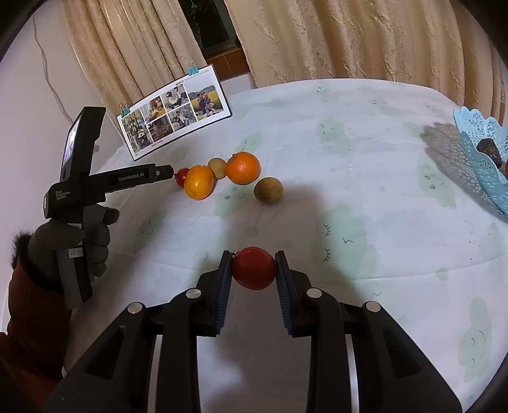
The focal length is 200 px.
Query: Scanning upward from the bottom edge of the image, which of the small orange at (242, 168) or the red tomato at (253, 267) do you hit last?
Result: The small orange
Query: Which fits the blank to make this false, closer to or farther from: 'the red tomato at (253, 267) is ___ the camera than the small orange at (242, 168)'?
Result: Farther from
